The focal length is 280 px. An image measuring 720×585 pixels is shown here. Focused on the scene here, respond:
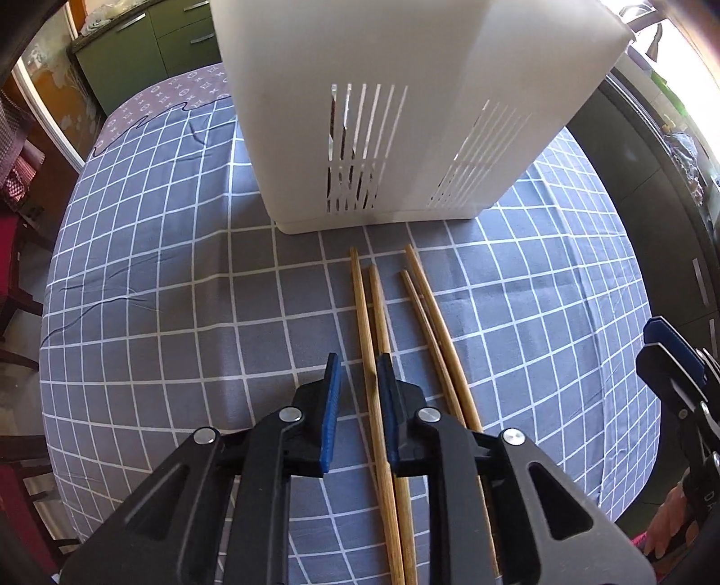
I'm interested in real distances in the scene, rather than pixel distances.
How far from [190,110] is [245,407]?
0.26 m

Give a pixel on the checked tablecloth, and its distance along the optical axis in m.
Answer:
(158, 270), 0.138 m

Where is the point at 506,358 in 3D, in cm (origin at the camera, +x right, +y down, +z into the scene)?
(8.8, 3.8, 14.5)

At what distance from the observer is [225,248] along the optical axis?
0.479 feet

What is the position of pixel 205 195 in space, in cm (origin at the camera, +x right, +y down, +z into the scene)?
(-10.0, -6.5, 15.5)

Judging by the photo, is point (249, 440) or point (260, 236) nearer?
point (249, 440)

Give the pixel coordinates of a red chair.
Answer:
(14,234)

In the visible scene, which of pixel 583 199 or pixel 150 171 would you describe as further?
pixel 583 199

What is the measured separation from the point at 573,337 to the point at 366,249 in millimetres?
162

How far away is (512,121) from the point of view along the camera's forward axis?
0.262ft

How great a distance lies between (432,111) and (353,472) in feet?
0.53

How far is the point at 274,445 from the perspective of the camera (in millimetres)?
62

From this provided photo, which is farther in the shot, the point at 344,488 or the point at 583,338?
the point at 583,338

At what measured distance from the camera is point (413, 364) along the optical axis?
0.14 m

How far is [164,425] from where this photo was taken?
0.11m

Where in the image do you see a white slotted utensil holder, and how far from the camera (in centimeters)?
(405, 113), 7.7 centimeters

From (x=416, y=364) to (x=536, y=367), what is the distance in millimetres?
84

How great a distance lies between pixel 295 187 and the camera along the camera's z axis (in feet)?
0.36

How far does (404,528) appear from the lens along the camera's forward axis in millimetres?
110

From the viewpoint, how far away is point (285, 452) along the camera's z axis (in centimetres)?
6.3
